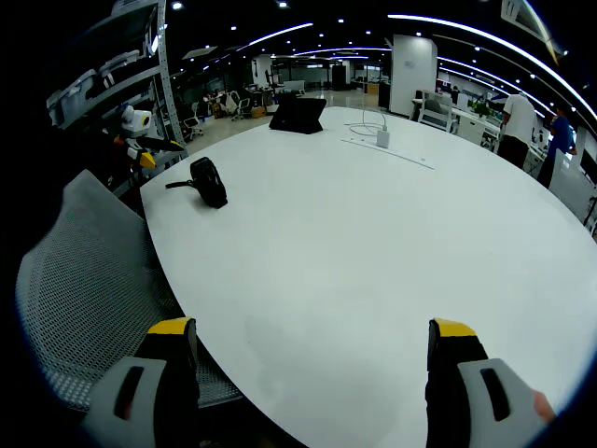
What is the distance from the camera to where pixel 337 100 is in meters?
4.603

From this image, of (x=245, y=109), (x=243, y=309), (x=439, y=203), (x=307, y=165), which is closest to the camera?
(x=243, y=309)

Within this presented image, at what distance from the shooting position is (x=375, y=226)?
0.293 meters

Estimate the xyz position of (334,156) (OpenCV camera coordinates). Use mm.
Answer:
(72, -189, 488)

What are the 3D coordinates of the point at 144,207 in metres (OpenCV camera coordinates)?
(-0.439, -0.058, 0.400)

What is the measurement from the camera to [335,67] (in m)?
4.798

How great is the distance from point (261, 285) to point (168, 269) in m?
0.165

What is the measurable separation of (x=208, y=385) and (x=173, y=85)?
6836 millimetres

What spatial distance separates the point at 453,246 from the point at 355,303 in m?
0.190

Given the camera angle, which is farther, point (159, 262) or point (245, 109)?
point (245, 109)

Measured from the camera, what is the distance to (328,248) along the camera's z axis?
0.268 m

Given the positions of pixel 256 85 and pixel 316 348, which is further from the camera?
pixel 256 85

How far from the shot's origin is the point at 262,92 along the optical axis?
4098 mm

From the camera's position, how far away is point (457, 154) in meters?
0.532

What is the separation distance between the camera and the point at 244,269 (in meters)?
0.251

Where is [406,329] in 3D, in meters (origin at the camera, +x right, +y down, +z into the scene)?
(0.109, 0.110, 0.177)

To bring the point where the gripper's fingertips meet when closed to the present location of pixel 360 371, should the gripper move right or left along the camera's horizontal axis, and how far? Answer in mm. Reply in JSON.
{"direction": "right", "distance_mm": 48}

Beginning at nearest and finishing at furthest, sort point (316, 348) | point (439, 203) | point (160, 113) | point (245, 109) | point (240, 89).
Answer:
1. point (316, 348)
2. point (439, 203)
3. point (160, 113)
4. point (245, 109)
5. point (240, 89)

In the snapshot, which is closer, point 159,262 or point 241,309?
point 241,309

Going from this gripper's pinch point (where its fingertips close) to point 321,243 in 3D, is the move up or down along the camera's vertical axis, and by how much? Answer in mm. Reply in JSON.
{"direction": "up", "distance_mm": 42}

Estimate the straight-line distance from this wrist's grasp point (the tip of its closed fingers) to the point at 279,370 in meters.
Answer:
0.090

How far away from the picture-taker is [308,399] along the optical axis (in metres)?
0.136

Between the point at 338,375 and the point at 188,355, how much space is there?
145mm

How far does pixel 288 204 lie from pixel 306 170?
0.428 feet

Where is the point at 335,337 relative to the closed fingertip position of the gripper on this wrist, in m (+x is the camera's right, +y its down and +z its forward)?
(0.026, 0.050, 0.056)

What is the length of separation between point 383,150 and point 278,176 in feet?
1.039

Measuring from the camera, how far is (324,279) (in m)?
0.234
